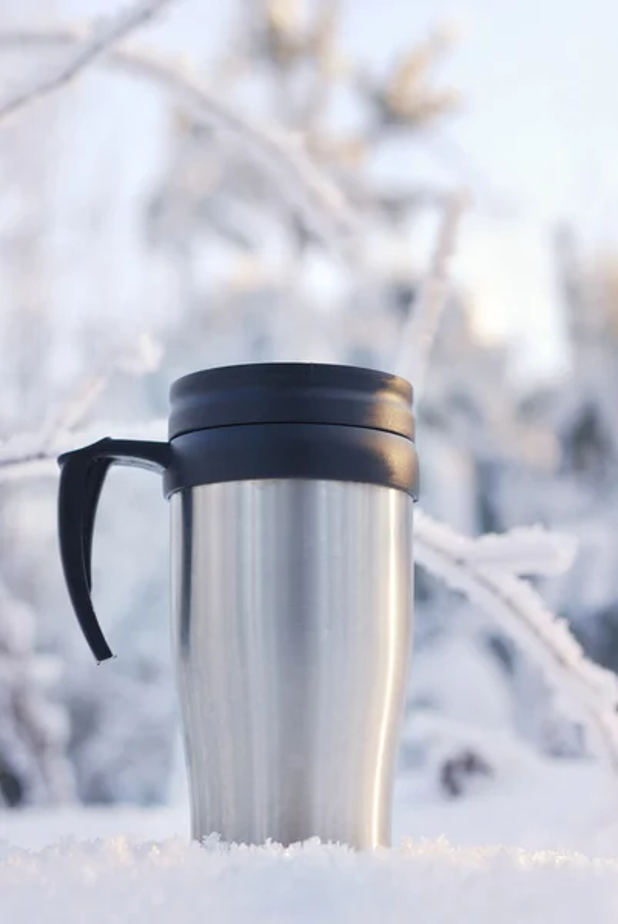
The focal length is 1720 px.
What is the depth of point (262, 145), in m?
0.848
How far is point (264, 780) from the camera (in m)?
0.578
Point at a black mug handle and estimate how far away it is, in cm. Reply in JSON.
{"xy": [83, 516], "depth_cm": 60.7}
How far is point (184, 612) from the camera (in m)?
0.602
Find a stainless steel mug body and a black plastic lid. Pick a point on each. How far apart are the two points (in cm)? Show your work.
Stainless steel mug body: pixel (276, 590), depth ~ 58.1 cm
Black plastic lid: pixel (290, 396), depth ~ 58.1 cm
Difference across the image ~ 6.6 cm
Depth difference = 58.1 - 58.1 = 0.0 cm
Distance = sqrt(difference across the image**2 + depth difference**2) = sqrt(6.6**2 + 0.0**2) = 6.6 cm
